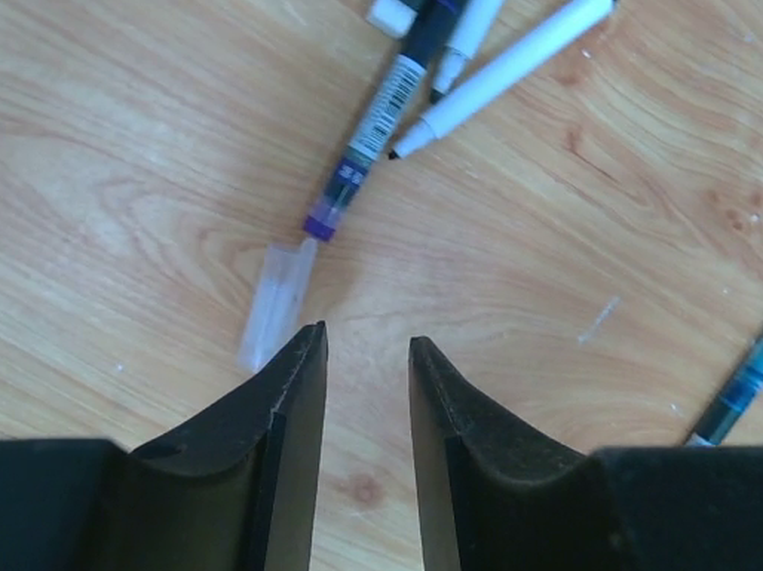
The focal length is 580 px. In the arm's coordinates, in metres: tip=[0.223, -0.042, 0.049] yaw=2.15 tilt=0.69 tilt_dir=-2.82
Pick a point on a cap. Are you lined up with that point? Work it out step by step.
Cap: at (288, 266)
Going straight down, the gripper lands at: (341, 303)
Gap right in the picture ≈ -0.017 m
Gap up in the picture ≈ 0.012 m
Picture right, in the arm's axes = (cos(yaw), sin(yaw)) = (cos(2.15), sin(2.15)) = (-0.547, 0.837)
Picture up, in the arm's axes = (-sin(yaw), cos(yaw)) = (-0.837, -0.547)
Move = gap right × picture right + gap up × picture up = -0.017 × (-0.547, 0.837) + 0.012 × (-0.837, -0.547) = (-0.001, -0.021) m
Goal = tip + move = (0.223, -0.042) + (-0.001, -0.021) = (0.222, -0.063) m
Length of the move = √((-0.001)² + (-0.021)²) = 0.021 m
Lined up (within 0.02 m)? 0.021 ≥ 0.02, so no
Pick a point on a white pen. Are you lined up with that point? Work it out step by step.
White pen: at (594, 3)
Going straight down, the gripper lands at: (341, 303)
Gap right in the picture ≈ 0.073 m
Gap up in the picture ≈ 0.093 m
Picture right, in the arm's axes = (cos(yaw), sin(yaw)) = (cos(2.15), sin(2.15)) = (-0.547, 0.837)
Picture up, in the arm's axes = (-sin(yaw), cos(yaw)) = (-0.837, -0.547)
Move = gap right × picture right + gap up × picture up = 0.073 × (-0.547, 0.837) + 0.093 × (-0.837, -0.547) = (-0.118, 0.010) m
Goal = tip + move = (0.223, -0.042) + (-0.118, 0.010) = (0.105, -0.032) m
Length of the move = √((-0.118)² + 0.010²) = 0.118 m
Lined up (within 0.02 m)? 0.118 ≥ 0.02, so no
